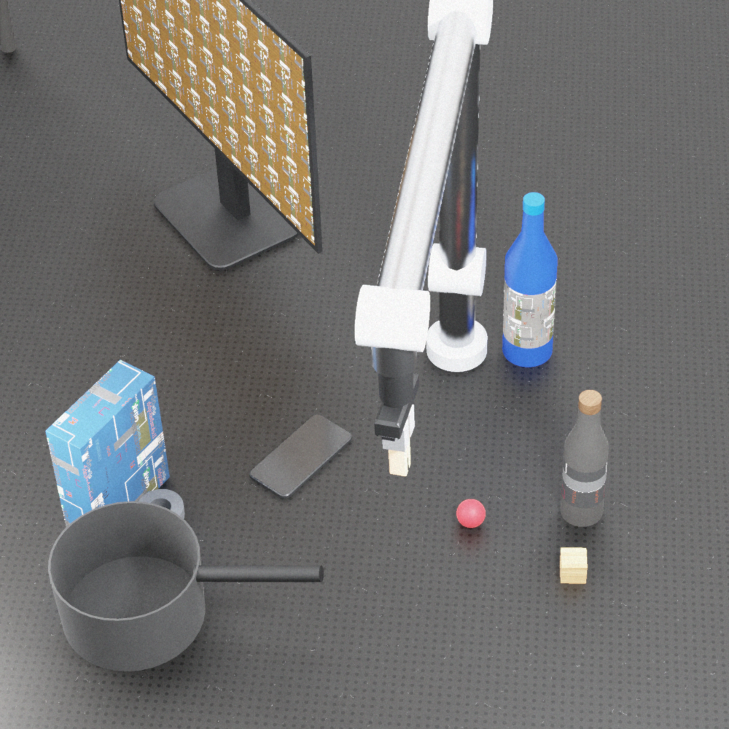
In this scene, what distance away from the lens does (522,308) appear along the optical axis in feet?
9.527

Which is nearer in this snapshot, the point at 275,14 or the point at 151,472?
the point at 151,472

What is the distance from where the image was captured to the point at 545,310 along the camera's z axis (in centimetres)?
291.2

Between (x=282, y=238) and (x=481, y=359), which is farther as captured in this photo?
(x=282, y=238)

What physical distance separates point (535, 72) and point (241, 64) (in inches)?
29.93

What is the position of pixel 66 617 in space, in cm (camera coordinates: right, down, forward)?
(-38.9, 33.1, 258.8)

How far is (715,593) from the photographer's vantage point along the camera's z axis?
8.796ft

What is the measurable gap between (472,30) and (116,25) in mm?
1246

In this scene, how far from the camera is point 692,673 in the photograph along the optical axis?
2.592m

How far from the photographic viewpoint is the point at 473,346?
2973 millimetres

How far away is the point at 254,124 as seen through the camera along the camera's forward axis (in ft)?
9.726

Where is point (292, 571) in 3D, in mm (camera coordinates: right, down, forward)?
(-93, 267, 2553)

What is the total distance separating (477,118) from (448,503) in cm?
54.5

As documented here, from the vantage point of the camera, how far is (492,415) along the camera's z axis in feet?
9.583

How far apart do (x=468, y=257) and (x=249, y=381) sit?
393 mm

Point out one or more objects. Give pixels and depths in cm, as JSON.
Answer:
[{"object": "box", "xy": [109, 443], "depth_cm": 267.4}, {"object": "pot", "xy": [138, 579], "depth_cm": 272.1}]

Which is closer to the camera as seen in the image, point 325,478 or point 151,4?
point 325,478

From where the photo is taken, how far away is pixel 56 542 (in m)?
2.628
